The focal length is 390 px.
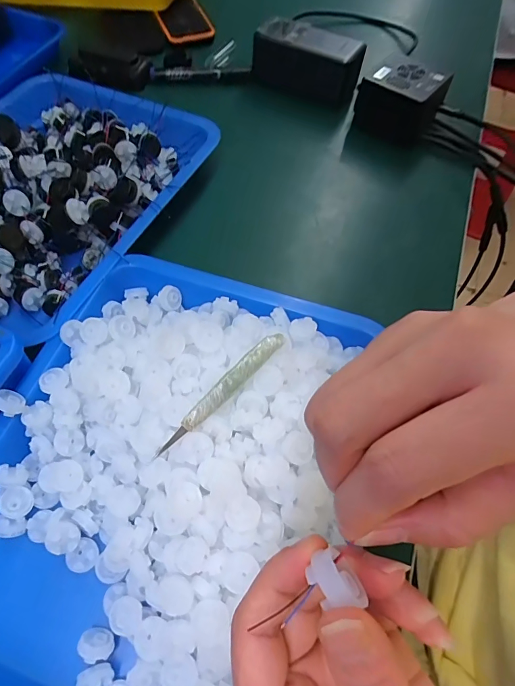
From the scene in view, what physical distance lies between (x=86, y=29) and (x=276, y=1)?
36.4 centimetres

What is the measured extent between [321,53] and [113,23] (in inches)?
12.39

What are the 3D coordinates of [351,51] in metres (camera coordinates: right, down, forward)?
(0.102, -0.323, 0.509)

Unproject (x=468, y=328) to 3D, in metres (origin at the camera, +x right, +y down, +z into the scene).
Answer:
(0.055, -0.002, 0.112)

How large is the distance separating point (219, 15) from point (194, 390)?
2.674ft

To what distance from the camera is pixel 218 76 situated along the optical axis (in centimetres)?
54.8

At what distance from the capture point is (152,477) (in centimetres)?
23.7

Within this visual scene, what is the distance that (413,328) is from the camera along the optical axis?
129 millimetres

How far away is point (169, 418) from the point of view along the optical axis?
0.821ft

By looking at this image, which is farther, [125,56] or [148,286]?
[125,56]

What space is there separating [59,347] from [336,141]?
39.9 cm

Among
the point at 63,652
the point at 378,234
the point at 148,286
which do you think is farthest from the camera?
the point at 378,234

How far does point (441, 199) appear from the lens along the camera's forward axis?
45.6 cm

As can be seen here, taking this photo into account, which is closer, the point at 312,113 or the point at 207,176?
the point at 207,176

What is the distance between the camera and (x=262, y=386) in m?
0.263

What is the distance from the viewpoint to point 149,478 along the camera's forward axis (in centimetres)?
23.6

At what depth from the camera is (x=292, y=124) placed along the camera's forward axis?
536mm

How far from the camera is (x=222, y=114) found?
531 millimetres

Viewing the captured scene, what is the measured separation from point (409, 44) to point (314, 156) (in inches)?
10.06

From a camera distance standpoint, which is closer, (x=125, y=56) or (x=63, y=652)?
(x=63, y=652)

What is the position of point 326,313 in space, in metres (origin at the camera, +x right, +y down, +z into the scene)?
(0.053, -0.020, 0.330)

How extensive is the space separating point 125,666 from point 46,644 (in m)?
0.053

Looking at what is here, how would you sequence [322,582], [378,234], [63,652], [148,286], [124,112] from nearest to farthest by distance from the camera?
[322,582] → [63,652] → [148,286] → [378,234] → [124,112]
